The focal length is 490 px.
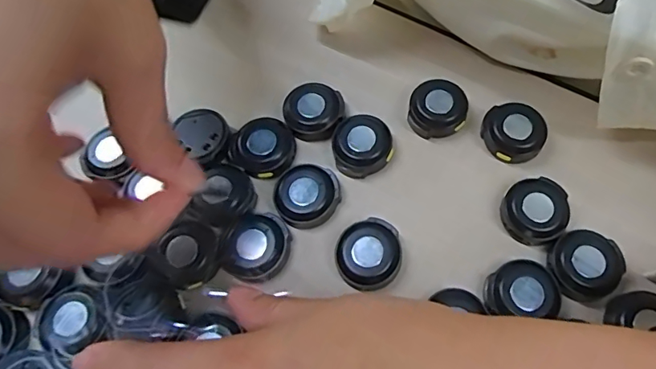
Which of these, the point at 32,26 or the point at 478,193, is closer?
the point at 32,26

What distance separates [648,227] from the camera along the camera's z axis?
211 millimetres

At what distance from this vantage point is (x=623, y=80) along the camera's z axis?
0.185m

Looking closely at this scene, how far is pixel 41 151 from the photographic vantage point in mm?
132

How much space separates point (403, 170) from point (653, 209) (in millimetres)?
118

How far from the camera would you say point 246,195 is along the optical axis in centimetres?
24.3

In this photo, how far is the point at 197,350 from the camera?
17.8 cm

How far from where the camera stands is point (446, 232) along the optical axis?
228 mm

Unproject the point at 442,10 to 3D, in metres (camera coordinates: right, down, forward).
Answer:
(0.067, -0.101, 0.273)

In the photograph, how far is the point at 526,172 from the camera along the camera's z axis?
22.6 centimetres

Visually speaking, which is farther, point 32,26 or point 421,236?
point 421,236

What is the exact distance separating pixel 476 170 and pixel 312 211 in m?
0.083

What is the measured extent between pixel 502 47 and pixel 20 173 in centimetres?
22.8

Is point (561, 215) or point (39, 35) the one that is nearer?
point (39, 35)

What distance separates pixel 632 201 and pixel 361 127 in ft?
0.437

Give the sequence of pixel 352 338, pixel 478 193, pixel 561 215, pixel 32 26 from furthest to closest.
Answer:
pixel 478 193 → pixel 561 215 → pixel 352 338 → pixel 32 26

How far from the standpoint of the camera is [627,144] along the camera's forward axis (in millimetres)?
227

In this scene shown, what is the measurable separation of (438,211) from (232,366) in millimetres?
116

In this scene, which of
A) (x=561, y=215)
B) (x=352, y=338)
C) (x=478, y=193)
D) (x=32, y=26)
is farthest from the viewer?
(x=478, y=193)

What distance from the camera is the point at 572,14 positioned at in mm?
211

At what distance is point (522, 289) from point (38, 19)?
0.623ft

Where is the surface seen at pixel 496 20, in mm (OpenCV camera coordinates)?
(92, -89, 250)

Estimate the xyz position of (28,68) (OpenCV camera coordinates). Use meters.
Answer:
(-0.072, -0.029, 0.126)
